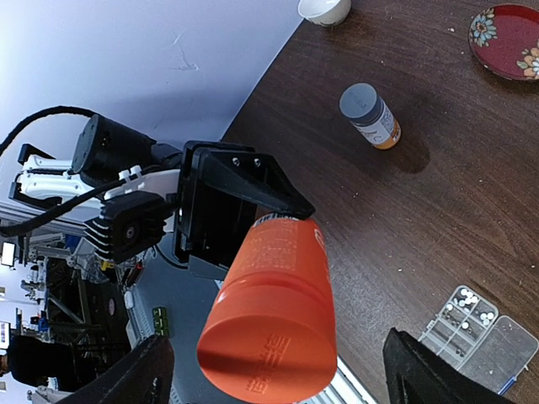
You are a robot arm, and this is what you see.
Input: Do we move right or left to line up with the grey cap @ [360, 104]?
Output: right
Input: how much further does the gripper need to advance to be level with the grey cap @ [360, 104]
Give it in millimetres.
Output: 282 millimetres
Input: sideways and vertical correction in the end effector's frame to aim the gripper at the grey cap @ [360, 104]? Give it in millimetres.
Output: right: 103 millimetres and up: 63 millimetres
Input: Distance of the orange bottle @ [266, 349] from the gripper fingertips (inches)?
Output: 0.3 inches
